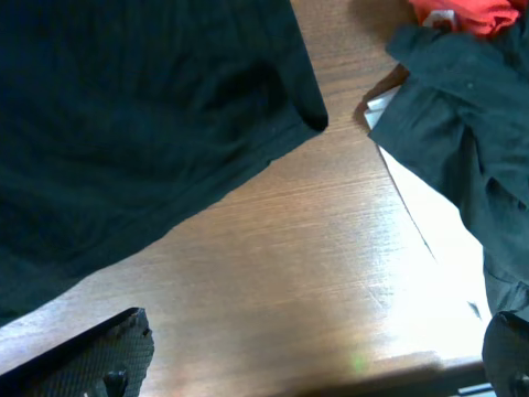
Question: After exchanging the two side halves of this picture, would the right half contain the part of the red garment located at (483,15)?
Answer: No.

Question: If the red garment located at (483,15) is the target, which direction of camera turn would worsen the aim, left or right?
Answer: Left.

